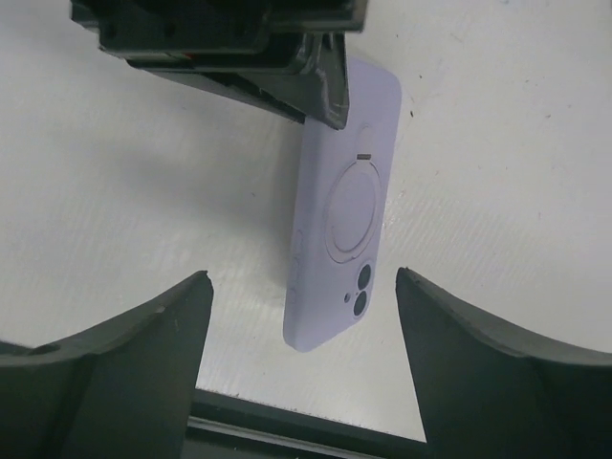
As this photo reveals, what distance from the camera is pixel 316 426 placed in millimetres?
275

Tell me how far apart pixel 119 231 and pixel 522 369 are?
203 mm

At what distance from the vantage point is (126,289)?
21.4cm

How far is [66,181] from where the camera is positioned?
0.632ft

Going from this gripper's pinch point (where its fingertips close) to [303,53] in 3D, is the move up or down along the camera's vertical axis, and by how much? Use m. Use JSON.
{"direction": "up", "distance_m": 0.062}

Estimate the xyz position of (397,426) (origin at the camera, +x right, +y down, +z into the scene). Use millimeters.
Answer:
(73, 161, 294)

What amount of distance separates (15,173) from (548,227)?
34.8 centimetres

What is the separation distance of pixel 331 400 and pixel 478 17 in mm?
274

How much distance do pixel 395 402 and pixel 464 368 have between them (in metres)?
0.231

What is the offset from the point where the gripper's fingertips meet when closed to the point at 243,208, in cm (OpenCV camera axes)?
(-3.7, -2.9, 7.1)

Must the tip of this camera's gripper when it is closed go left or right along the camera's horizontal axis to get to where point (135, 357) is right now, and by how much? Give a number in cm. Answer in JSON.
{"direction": "left", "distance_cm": 3.7}

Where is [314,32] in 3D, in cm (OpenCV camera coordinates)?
(0.2, -4.4, 8.3)

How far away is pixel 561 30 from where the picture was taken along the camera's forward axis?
9.47 inches

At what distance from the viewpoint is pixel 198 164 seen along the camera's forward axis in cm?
20.8

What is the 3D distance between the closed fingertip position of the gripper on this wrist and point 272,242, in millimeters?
84

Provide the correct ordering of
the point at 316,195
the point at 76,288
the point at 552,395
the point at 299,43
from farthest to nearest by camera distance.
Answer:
the point at 76,288 > the point at 316,195 > the point at 299,43 > the point at 552,395

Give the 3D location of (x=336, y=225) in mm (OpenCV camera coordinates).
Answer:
(15, -2, 192)

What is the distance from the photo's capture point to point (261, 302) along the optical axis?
0.238 metres

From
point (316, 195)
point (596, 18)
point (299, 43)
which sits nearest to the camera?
point (299, 43)

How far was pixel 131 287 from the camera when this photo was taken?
0.704 feet

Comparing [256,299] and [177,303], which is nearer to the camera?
[177,303]

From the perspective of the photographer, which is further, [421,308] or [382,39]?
[382,39]

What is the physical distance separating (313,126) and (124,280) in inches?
5.50

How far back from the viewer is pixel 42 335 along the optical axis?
0.208 metres

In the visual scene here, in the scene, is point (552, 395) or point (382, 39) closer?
point (552, 395)

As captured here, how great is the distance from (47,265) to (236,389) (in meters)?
0.139

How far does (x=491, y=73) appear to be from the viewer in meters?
0.237
